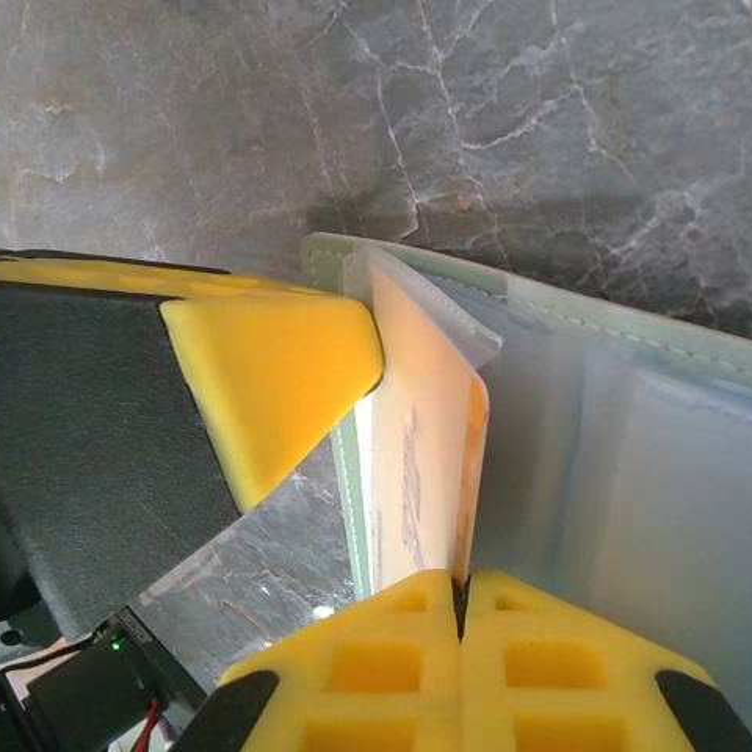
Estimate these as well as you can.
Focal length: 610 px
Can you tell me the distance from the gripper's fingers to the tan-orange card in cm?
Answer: 3.2 cm
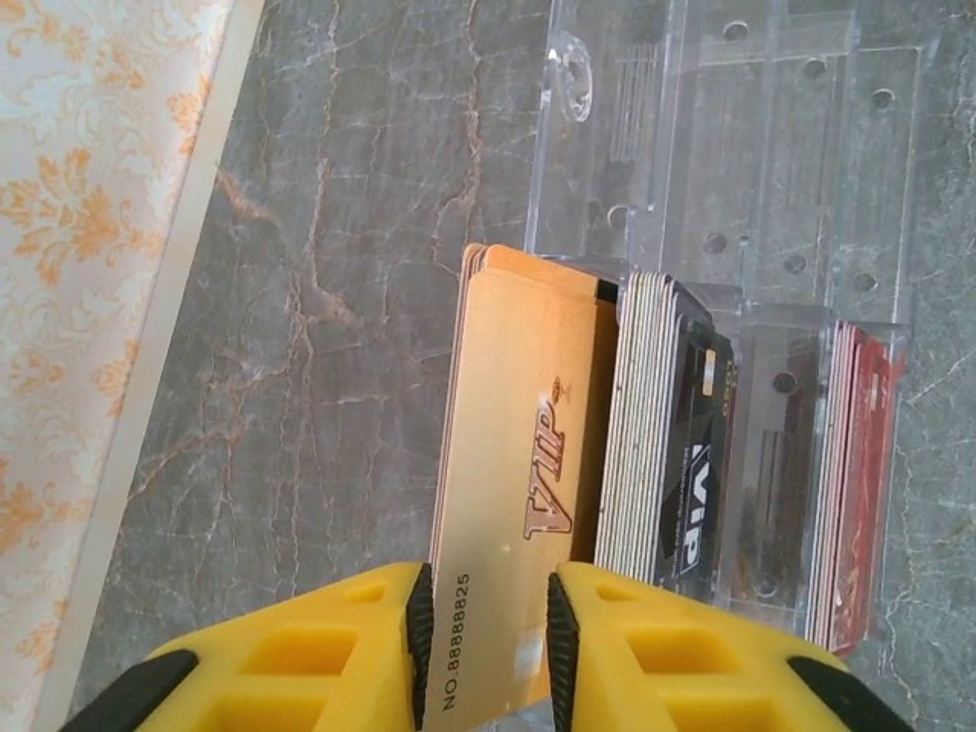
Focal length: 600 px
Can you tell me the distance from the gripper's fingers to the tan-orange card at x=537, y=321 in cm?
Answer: 5.1 cm
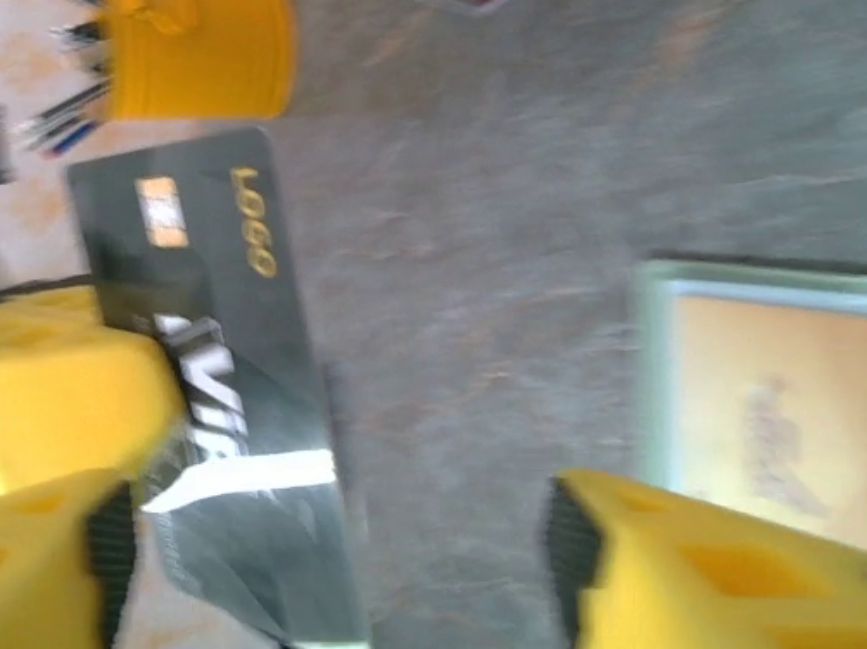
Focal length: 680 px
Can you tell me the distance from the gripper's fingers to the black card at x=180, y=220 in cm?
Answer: 4.8 cm
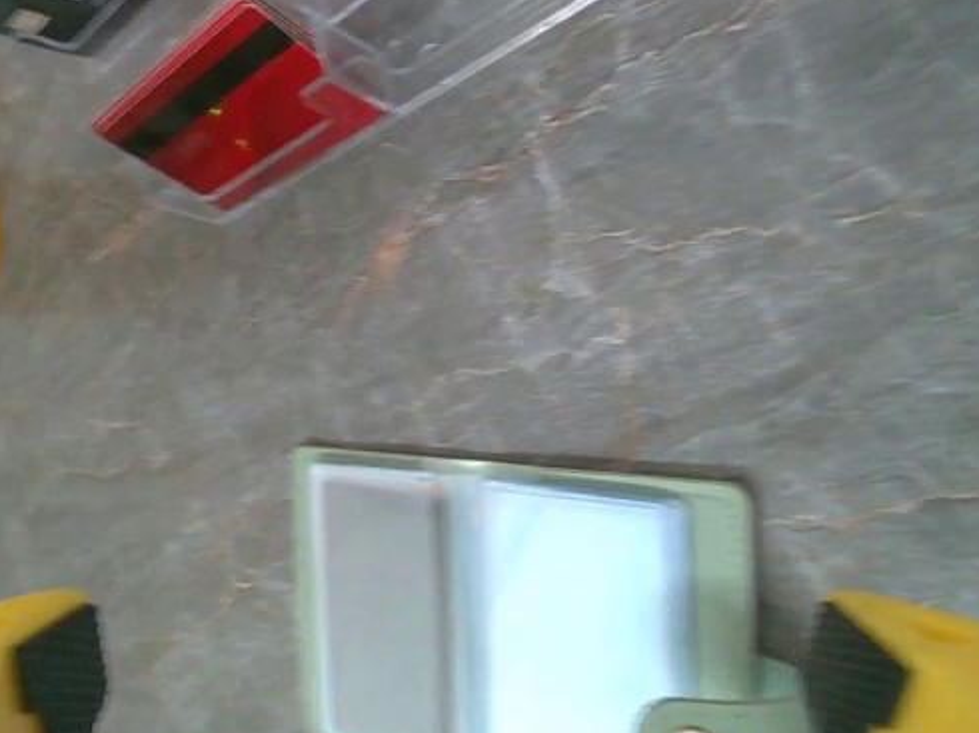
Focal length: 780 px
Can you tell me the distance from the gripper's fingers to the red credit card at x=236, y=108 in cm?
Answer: 20.3 cm
